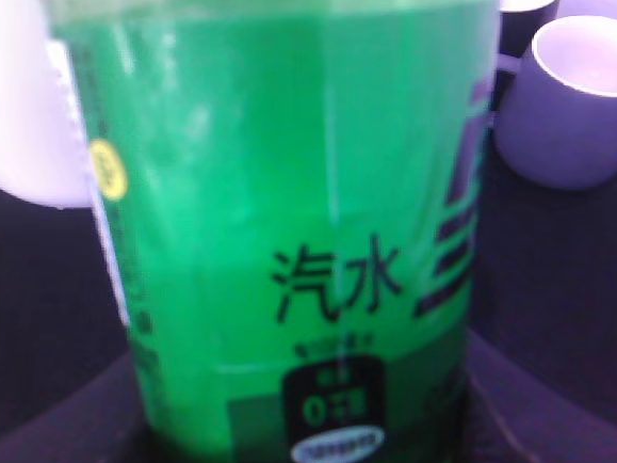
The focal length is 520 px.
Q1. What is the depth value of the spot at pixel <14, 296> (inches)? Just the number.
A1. 12

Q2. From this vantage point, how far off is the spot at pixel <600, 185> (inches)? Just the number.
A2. 13

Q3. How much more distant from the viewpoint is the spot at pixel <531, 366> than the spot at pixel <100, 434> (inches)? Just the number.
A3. 8

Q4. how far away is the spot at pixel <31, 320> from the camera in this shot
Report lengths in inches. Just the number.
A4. 12

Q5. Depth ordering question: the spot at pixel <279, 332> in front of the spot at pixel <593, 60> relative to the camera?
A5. Yes

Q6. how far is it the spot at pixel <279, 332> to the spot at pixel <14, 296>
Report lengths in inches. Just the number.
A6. 12

